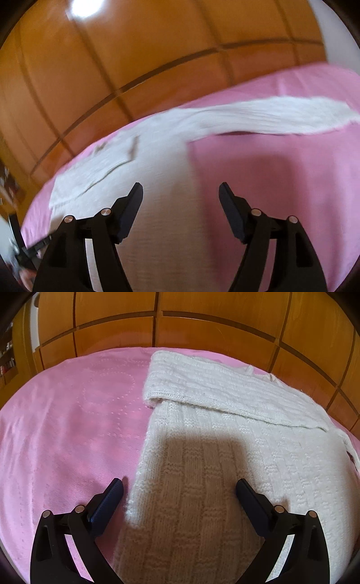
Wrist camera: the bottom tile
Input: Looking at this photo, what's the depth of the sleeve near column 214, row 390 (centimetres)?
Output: 16.7 cm.
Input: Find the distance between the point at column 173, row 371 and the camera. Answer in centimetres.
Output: 17.2 cm.
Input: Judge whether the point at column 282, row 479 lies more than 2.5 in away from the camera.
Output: Yes.
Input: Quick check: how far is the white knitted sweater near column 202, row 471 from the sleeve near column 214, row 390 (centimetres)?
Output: 11.0 cm.
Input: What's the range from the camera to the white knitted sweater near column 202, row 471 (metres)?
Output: 0.110 m.
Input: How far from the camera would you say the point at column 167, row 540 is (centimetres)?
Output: 7.4 cm.
